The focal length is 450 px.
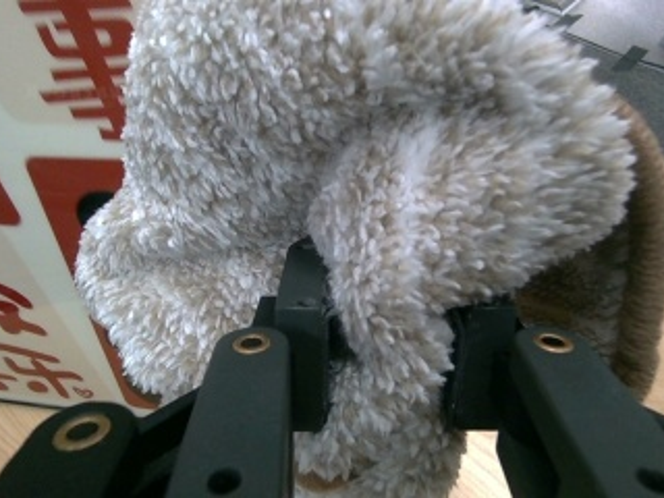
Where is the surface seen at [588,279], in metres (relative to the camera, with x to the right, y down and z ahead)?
(0.051, 0.006, 0.089)

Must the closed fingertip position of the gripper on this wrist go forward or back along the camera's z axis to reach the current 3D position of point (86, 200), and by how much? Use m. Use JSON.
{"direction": "forward", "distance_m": 0.056}

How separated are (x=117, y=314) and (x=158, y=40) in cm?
6.2

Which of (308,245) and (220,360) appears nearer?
(220,360)

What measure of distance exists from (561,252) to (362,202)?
0.109 feet

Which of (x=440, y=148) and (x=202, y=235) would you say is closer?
(x=440, y=148)

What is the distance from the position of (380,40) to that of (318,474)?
0.078m

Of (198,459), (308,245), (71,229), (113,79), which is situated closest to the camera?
(198,459)

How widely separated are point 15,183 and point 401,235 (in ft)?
0.531

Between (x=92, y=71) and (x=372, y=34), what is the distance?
0.340 feet

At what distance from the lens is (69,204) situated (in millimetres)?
171

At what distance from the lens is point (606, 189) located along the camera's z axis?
67 mm

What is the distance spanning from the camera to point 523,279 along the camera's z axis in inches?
2.86

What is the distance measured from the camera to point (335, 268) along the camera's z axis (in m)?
0.082

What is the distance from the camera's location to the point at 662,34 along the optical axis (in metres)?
1.369

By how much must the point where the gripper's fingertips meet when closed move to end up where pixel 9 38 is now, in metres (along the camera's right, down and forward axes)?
(-0.105, -0.068, 0.020)

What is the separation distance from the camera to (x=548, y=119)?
68 mm

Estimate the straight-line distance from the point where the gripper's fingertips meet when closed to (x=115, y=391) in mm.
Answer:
214

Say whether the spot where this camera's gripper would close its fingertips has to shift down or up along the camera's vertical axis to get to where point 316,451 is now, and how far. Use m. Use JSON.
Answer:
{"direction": "down", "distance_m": 0.032}

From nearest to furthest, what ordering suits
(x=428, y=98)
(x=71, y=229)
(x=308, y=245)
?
(x=428, y=98), (x=308, y=245), (x=71, y=229)

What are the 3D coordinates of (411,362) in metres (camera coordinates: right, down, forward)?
(0.014, 0.019, 0.077)

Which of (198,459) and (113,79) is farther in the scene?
(113,79)

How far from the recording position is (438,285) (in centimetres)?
7.4

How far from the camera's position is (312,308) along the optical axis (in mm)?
76

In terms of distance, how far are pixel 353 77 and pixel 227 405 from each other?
5.1cm

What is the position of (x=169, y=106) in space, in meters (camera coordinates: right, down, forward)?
(-0.029, -0.026, 0.081)

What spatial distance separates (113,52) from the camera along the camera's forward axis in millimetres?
129
